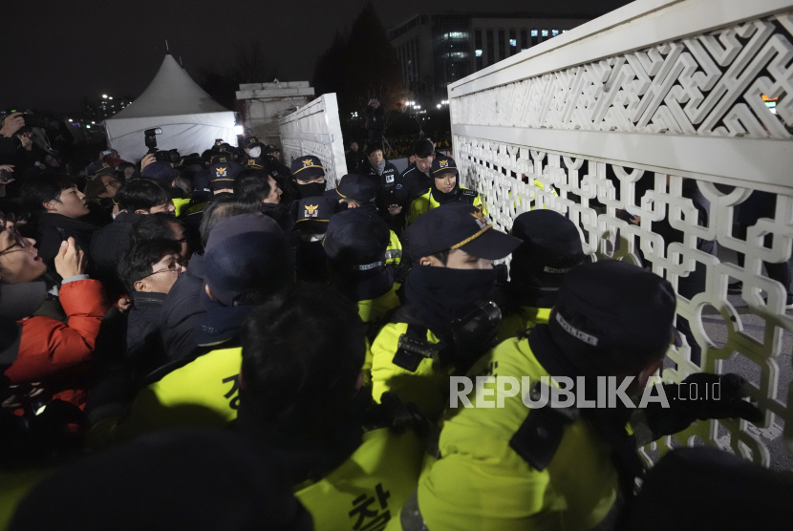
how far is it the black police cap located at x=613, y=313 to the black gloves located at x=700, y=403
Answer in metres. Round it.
About 0.38 m apart.
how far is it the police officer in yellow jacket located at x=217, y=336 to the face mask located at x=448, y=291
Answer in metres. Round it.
About 0.56 m apart.
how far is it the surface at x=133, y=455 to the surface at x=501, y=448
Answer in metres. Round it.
About 0.53 m apart.
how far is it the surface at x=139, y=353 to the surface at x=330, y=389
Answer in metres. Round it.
About 0.96 m apart.
